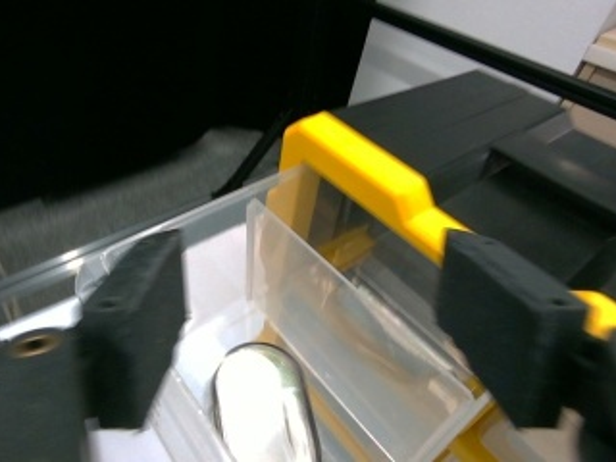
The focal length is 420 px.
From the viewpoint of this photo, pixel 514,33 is 45.7 inches away.
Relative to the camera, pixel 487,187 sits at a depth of 7.0 inches.
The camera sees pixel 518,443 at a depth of 7.1 inches.
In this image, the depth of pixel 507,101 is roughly 9.1 inches.
